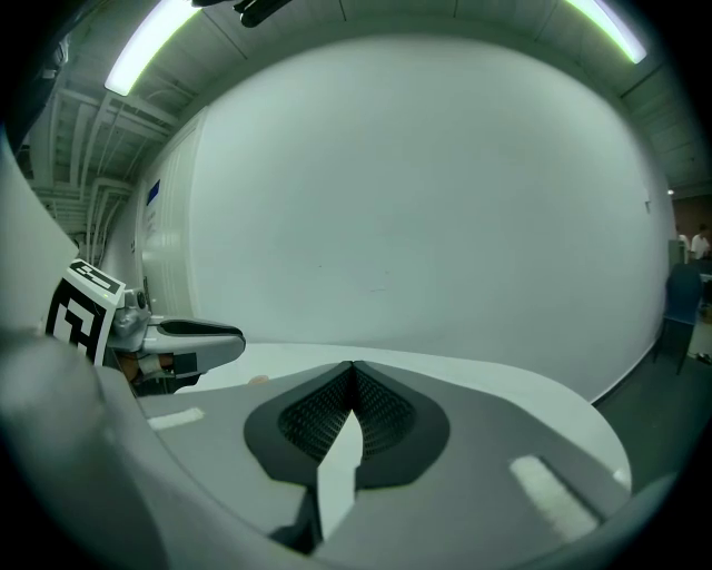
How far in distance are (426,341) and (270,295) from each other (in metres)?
0.513

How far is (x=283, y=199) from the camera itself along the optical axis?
487mm

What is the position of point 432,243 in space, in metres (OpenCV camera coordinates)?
(0.202, -0.108, 0.421)

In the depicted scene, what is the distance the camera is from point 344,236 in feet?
1.524

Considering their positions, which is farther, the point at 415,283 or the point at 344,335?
the point at 344,335

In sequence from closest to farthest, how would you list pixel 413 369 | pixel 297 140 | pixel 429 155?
pixel 413 369 → pixel 429 155 → pixel 297 140

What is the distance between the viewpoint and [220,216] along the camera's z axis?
545 millimetres

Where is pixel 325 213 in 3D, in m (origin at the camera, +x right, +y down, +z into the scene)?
(-0.092, -0.207, 0.468)

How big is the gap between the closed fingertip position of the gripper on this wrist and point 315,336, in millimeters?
442

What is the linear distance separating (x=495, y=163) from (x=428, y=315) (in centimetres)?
50.6

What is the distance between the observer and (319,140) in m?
0.444

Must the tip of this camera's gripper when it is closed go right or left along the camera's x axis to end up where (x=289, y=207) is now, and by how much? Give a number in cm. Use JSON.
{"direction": "left", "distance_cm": 20.5}

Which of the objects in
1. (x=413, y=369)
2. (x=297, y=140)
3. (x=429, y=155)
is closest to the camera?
(x=413, y=369)

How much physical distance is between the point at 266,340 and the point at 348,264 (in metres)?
0.411

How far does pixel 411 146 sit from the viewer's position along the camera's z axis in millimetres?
397

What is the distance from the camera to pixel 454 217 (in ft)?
1.314

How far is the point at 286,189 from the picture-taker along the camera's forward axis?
48.2 cm

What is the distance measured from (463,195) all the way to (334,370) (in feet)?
1.699

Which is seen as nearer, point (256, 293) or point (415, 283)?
point (415, 283)

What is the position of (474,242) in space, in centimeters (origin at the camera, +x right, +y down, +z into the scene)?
(32.1, -11.3, 39.7)

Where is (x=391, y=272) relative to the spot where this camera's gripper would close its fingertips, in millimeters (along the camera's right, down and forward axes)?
(101, -84, 344)

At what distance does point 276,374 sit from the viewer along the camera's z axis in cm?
36.2

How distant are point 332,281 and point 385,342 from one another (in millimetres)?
238

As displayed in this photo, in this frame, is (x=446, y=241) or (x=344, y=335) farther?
(x=344, y=335)

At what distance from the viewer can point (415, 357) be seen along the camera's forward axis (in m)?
0.377

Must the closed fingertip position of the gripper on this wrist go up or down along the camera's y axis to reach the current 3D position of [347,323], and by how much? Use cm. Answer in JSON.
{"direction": "down", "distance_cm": 6.5}

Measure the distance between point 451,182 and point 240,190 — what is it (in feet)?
2.347
